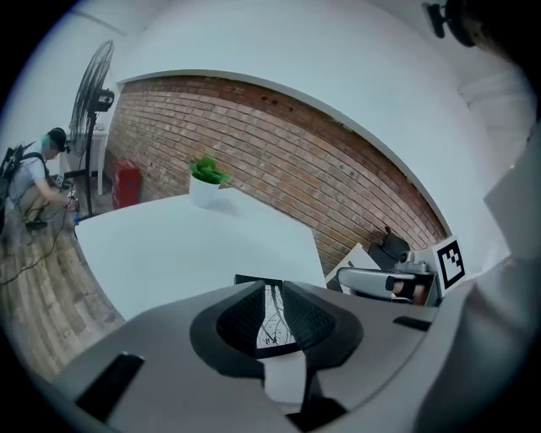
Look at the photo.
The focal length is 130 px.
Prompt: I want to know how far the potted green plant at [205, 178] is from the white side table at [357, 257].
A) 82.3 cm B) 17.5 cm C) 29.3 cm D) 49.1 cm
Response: A) 82.3 cm

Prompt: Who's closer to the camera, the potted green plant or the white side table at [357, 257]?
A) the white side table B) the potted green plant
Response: B) the potted green plant

